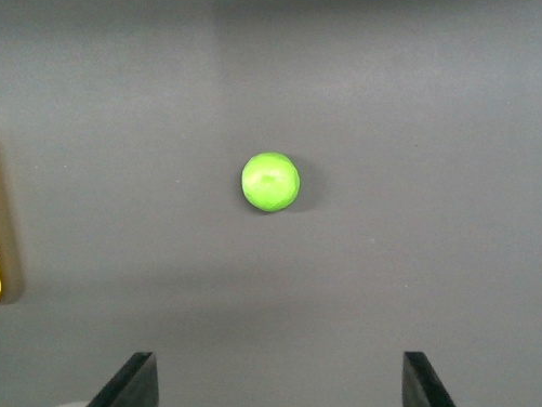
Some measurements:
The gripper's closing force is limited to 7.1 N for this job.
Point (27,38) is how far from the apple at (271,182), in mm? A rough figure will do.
Somewhere around 396 mm.
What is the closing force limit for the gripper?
The closing force limit is 7.1 N.
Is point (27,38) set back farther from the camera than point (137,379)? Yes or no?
Yes
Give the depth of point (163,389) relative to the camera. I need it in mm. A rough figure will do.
Point (163,389) sits about 670 mm away.
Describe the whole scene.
A mostly bare grey surface fills the view, with a shiny, round, lime-green item resting near the middle and casting a soft shadow. Two dark gripper fingers poke in from the bottom edge. A sliver of something yellow shows at the left edge, and a bit of something white shows at the bottom left.
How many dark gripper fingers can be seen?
Two dark gripper fingers can be seen.
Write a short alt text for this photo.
A bright green round object sits on a plain grey surface, with two dark gripper fingers at the bottom edge.
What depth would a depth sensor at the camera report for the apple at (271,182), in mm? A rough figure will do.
The apple at (271,182) sits about 530 mm away.
